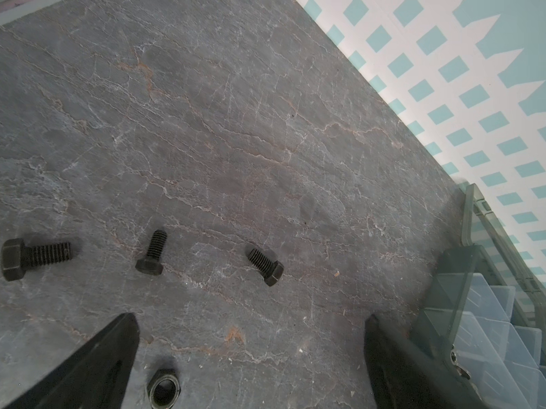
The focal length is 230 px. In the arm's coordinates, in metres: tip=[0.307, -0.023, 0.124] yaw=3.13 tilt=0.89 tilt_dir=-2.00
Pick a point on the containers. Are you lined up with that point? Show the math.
Containers: at (490, 319)
Going straight down, the gripper lands at: (184, 304)
Error right in the image ~ 0.409 m
Error up in the image ~ -0.033 m
Image right, in the arm's axes = (cos(yaw), sin(yaw)) = (cos(3.13), sin(3.13)) = (-1.000, 0.012)
Image up, in the arm's axes = (-sin(yaw), cos(yaw)) = (-0.012, -1.000)
Move = error right * image right + error up * image up = 0.409 * (-1.000, 0.012) + (-0.033) * (-0.012, -1.000) = (-0.409, 0.038) m
New position = tip + move = (0.307, -0.023) + (-0.409, 0.038) = (-0.102, 0.015) m
Distance to move = sqrt((-0.409)**2 + 0.038**2) = 0.411 m
Lined up (within 0.02 m)? 0.411 >= 0.02, so no
